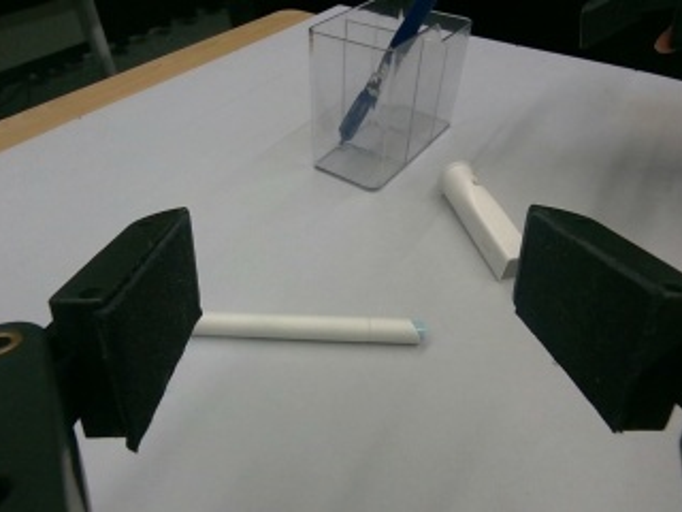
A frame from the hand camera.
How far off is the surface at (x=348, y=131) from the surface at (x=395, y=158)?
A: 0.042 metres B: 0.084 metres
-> A
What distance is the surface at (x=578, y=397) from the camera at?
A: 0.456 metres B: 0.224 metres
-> B
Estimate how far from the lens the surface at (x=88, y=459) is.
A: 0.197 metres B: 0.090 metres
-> A
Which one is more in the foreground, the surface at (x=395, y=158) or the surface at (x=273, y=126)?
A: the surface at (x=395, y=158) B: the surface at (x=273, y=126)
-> A
